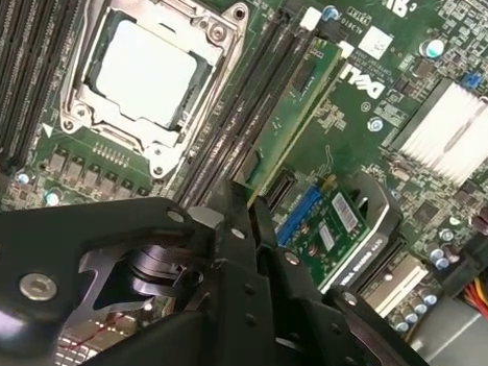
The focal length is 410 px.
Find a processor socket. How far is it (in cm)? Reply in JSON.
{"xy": [154, 59], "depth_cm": 20.7}
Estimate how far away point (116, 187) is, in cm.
24.8
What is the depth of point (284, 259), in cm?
13.3
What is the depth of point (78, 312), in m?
0.095
